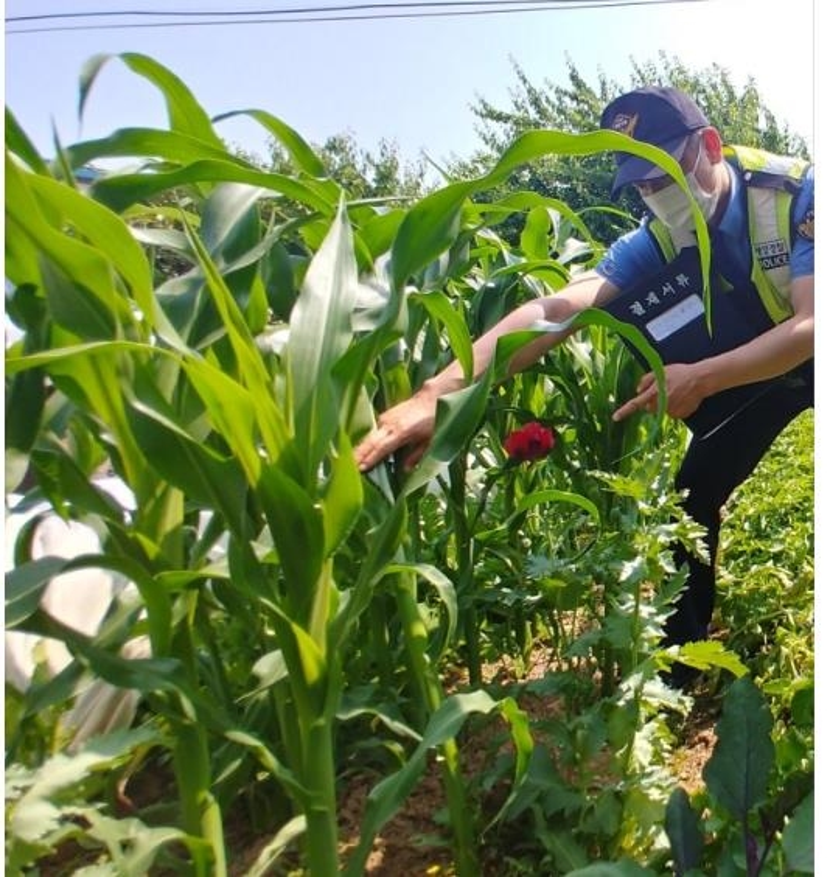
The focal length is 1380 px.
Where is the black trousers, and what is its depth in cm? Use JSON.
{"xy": [718, 482], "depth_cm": 310.6}
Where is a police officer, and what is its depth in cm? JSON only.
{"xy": [697, 363], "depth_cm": 274.5}
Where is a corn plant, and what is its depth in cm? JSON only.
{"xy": [255, 439], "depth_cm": 190.4}
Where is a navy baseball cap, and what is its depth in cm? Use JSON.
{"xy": [652, 128], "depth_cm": 274.0}
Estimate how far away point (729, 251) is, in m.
2.810
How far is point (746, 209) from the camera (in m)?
2.784
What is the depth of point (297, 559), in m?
1.885
